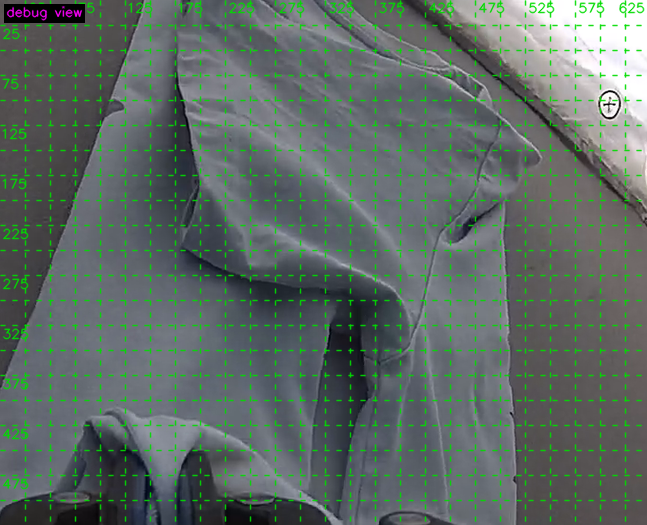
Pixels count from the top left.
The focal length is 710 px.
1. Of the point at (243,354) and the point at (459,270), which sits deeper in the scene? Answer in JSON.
{"value": "point at (459,270)"}
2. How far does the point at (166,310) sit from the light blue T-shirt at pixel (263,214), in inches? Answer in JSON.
{"value_in": 2.4}
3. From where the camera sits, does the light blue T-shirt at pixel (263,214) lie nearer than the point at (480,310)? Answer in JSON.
{"value": true}
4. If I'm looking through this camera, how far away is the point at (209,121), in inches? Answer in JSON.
{"value_in": 10.8}
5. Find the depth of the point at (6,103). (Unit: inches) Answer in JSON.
{"value_in": 10.0}
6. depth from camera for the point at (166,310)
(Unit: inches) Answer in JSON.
{"value_in": 9.5}
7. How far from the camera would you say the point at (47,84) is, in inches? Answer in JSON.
{"value_in": 10.7}
